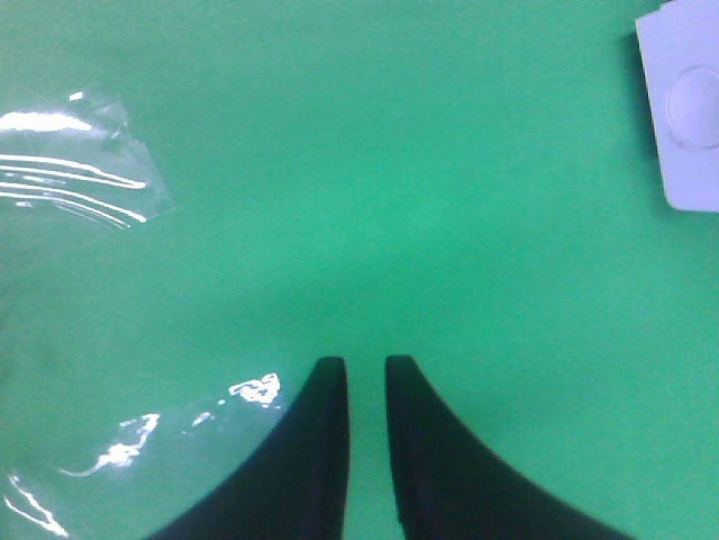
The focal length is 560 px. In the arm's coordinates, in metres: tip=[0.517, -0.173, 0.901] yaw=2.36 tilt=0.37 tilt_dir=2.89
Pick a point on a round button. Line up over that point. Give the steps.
Round button: at (692, 104)
Going straight down, the gripper lands at: (255, 266)
Offset right in the image ~ 0.181 m
Offset up in the image ~ 0.071 m
Image right, in the arm's axes = (cos(yaw), sin(yaw)) = (cos(2.36), sin(2.36)) = (-0.710, 0.704)
Image up, in the arm's axes = (-sin(yaw), cos(yaw)) = (-0.704, -0.710)
Move = offset right * image right + offset up * image up = 0.181 * (-0.710, 0.704) + 0.071 * (-0.704, -0.710) = (-0.178, 0.077) m
Goal = tip + move = (0.517, -0.173) + (-0.178, 0.077) = (0.339, -0.096) m
Distance to move = sqrt((-0.178)**2 + 0.077**2) = 0.194 m
Already lined up (within 0.02 m)? 0.194 >= 0.02, so no
